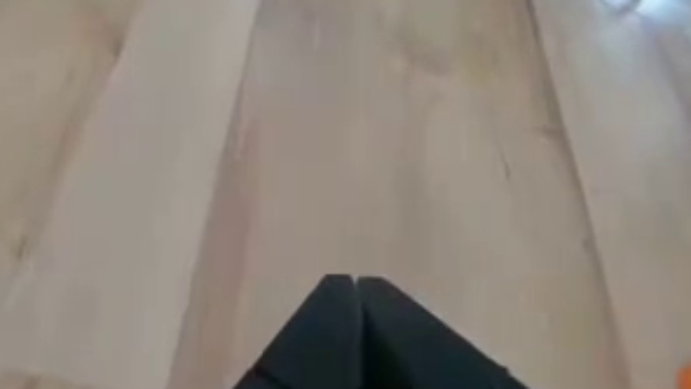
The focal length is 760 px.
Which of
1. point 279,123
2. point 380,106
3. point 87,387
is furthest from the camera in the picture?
point 380,106

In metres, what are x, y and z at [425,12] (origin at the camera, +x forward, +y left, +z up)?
(0.362, -0.037, 0.086)

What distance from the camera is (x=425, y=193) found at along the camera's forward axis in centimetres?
27.4

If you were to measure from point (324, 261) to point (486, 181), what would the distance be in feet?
0.266

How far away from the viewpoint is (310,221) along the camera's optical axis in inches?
9.80

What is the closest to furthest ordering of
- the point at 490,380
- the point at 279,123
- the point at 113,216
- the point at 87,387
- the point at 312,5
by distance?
the point at 490,380, the point at 87,387, the point at 113,216, the point at 279,123, the point at 312,5

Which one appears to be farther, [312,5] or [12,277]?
[312,5]

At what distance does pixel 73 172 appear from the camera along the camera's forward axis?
0.234 meters

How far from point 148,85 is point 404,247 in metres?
0.108

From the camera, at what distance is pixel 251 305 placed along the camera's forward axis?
0.219 metres

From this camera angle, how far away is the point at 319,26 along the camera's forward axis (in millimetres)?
327

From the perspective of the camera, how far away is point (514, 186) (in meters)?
0.292

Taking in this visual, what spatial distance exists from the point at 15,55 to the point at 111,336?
12.1 cm

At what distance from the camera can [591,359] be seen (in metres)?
0.243

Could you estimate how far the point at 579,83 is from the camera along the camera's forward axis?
357mm

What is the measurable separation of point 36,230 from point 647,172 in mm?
241

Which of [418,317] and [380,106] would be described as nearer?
[418,317]

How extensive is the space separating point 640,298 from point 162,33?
201 mm

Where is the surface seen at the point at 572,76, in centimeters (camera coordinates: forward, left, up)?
(35.9, -10.5, 5.5)

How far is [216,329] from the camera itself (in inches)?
8.29

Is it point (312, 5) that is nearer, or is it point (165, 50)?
point (165, 50)

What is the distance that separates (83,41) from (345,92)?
0.102 m

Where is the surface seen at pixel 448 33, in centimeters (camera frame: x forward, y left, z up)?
(35.4, -4.7, 7.4)
